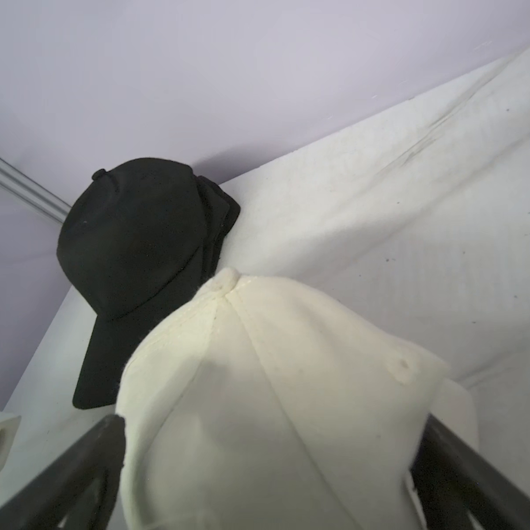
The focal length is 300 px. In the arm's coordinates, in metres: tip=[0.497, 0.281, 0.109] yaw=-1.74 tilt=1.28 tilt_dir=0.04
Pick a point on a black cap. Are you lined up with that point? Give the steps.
Black cap: at (148, 223)
Going straight down, the gripper lands at: (366, 475)
Gap right in the picture ≈ -0.122 m
Gap up in the picture ≈ 0.171 m
Picture right, in the arm's axes = (cos(yaw), sin(yaw)) = (cos(-1.74), sin(-1.74)) = (-0.168, -0.986)
Picture up, in the arm's axes = (-sin(yaw), cos(yaw)) = (0.986, -0.168)
Move = gap right · picture right + gap up · picture up = -0.122 · (-0.168, -0.986) + 0.171 · (0.986, -0.168) = (0.189, 0.092) m
Target = tip + move = (0.497, 0.281) + (0.189, 0.092) = (0.686, 0.373) m
Distance to move = √(0.189² + 0.092²) = 0.210 m
Lined up (within 0.02 m)? 0.210 ≥ 0.02, so no
